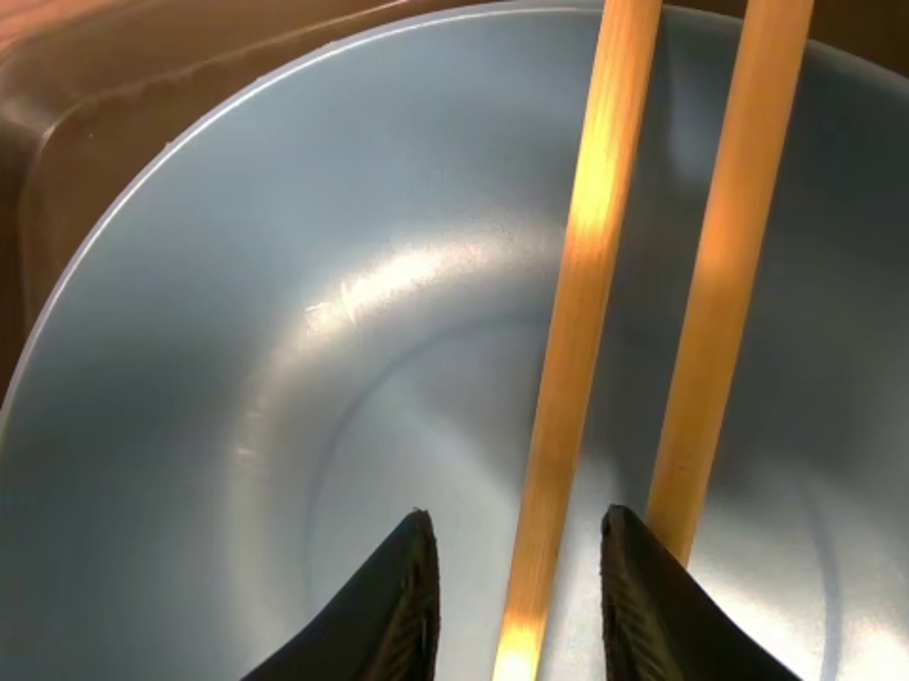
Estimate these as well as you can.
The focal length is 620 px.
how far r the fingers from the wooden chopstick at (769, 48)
80 mm
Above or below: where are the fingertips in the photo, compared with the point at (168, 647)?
above
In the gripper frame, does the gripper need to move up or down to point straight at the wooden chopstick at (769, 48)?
up
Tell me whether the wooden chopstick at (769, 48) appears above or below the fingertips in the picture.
above
